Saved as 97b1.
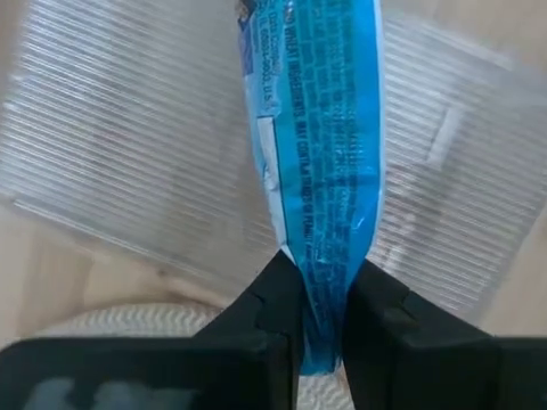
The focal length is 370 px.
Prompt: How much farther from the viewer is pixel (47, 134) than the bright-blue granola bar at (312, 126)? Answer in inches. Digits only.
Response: 2.6

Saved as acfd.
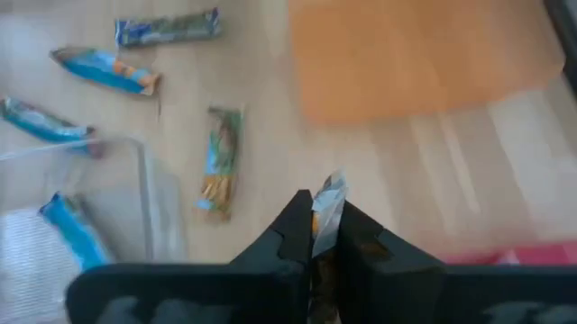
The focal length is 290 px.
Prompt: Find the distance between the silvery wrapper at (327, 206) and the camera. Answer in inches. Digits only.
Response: 3.4

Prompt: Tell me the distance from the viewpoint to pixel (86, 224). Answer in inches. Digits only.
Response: 11.7

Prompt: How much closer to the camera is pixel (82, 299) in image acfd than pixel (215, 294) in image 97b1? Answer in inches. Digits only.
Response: 4.7

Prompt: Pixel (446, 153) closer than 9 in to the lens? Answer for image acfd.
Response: nope

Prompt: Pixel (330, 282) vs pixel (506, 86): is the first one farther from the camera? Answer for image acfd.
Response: nope

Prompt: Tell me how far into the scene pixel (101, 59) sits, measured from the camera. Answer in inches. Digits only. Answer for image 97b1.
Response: 5.4

